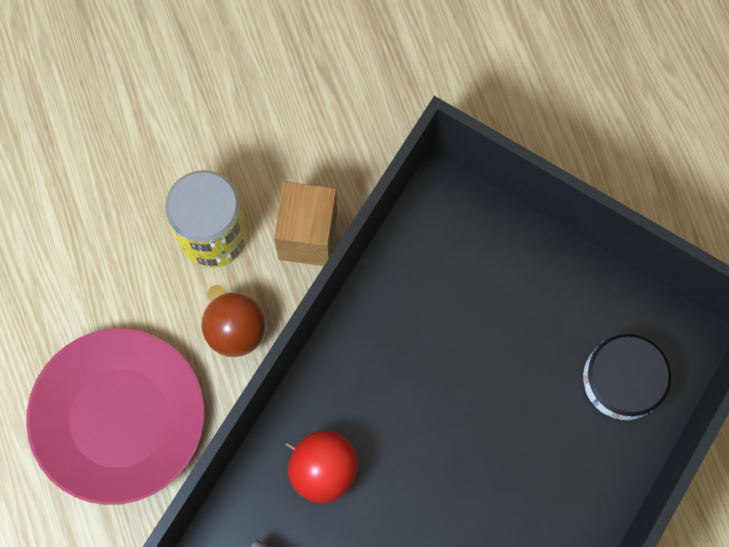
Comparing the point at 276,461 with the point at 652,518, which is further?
the point at 276,461

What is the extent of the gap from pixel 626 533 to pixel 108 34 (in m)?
0.77

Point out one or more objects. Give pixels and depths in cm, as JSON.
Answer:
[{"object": "ball", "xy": [234, 324], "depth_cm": 125.7}, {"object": "block", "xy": [305, 223], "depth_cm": 126.4}]

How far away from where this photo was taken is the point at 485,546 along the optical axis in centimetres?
126.8

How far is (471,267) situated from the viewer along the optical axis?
52.74 inches

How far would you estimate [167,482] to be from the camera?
1258 millimetres

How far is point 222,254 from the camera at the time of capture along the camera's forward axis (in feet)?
4.24

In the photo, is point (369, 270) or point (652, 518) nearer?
point (652, 518)

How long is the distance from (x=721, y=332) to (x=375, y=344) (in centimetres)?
36.5

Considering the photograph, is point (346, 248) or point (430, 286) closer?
point (346, 248)

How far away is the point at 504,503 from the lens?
50.35 inches

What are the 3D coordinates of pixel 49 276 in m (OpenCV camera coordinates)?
(-0.333, 0.004, 1.334)

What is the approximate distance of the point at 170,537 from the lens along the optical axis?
47.16 inches

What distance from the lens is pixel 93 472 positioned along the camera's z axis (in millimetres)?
1276

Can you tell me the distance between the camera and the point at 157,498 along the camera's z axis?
4.195 ft

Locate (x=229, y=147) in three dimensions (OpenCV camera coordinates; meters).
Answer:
(-0.147, -0.138, 1.373)

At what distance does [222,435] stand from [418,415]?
22.6 cm

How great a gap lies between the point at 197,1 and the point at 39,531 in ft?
1.97
